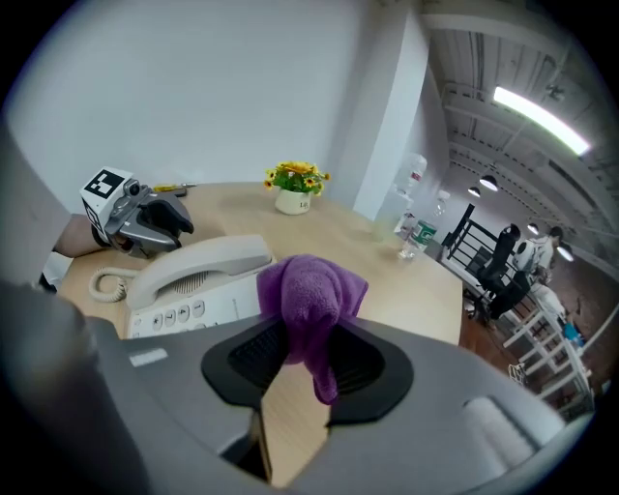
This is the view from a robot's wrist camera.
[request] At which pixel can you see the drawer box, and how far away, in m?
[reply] No drawer box in view, so I can't say.
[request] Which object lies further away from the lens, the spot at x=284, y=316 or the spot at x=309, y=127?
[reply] The spot at x=309, y=127.
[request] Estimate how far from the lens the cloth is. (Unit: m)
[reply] ~0.090 m.
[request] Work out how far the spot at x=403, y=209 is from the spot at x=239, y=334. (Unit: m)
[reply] ~1.763 m.
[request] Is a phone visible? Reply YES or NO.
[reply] YES.
